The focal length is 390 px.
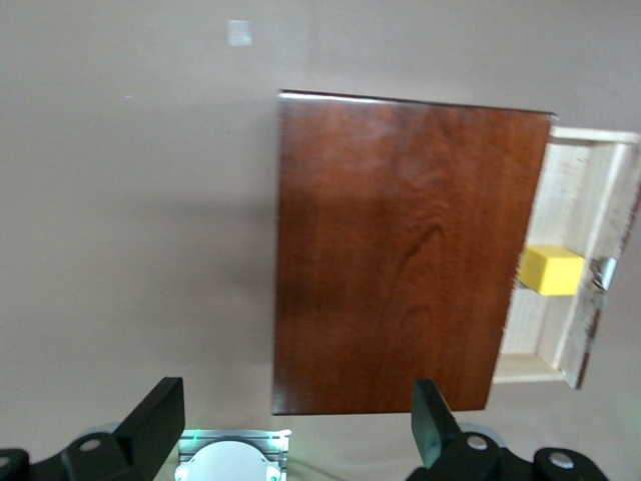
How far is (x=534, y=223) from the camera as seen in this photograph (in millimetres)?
499

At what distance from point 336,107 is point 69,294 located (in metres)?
0.505

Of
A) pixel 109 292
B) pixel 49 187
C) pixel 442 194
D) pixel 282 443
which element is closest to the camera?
pixel 442 194

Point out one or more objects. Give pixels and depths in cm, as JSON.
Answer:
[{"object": "yellow block", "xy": [551, 272], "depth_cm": 46.3}, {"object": "box", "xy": [401, 252], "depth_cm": 39.2}]

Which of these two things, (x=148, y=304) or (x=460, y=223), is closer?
(x=460, y=223)

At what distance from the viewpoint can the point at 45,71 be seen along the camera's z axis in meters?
0.489

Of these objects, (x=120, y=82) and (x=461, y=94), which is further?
(x=461, y=94)

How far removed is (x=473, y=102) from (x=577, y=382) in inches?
15.97

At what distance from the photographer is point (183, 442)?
69.4 cm

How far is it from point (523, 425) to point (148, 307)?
0.735 m

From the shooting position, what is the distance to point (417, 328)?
42.3 centimetres

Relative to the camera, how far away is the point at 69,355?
24.28 inches

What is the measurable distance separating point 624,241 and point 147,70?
24.49 inches

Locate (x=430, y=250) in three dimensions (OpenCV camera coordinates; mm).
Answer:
(108, 5, 395)

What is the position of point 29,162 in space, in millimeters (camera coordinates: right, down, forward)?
(-398, -111, 521)

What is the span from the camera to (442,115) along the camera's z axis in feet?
1.159

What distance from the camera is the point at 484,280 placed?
41.3cm

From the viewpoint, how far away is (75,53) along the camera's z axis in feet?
1.594
